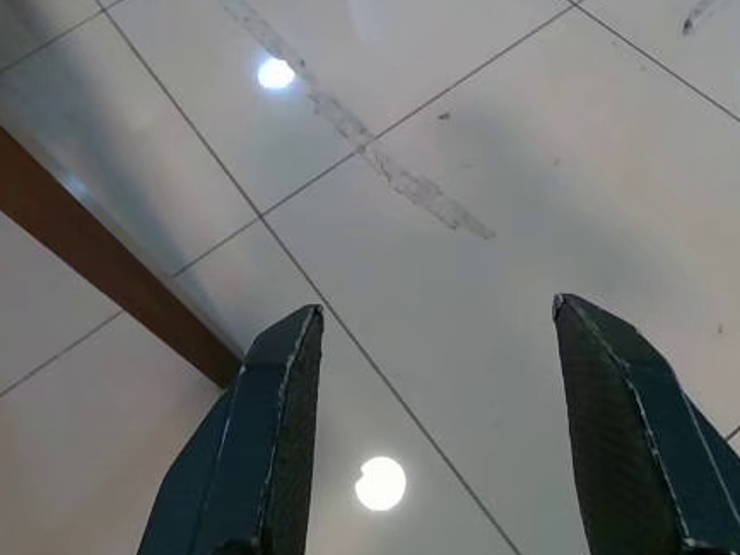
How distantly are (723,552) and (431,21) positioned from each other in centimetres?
101.7

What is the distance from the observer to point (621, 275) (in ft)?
2.605

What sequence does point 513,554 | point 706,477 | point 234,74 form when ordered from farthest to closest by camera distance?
point 234,74 > point 513,554 > point 706,477

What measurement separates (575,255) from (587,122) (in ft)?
0.631

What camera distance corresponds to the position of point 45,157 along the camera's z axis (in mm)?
463

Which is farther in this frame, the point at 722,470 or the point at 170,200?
the point at 170,200

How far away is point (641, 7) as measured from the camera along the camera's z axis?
94.8 cm

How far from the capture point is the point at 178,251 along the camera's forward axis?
2.956ft

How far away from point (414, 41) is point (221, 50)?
0.967 ft

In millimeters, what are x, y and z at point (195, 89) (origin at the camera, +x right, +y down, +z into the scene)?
(-256, -277, 1016)

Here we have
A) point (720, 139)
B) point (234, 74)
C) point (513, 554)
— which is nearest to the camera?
point (513, 554)

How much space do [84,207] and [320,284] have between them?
0.386m

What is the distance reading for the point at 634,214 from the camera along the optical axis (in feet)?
2.701

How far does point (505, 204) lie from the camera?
2.799ft

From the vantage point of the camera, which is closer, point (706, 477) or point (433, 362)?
point (706, 477)

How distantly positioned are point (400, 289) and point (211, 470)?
2.470ft

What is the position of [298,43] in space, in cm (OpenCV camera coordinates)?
(-10.7, -34.9, 102.5)

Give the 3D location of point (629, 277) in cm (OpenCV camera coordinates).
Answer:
(29.5, -0.1, 79.1)

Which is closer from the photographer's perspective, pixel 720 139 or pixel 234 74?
pixel 720 139

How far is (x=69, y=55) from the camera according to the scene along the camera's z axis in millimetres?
1098

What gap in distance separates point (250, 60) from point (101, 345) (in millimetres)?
460

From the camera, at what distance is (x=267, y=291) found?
0.856 meters

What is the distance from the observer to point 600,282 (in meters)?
0.793
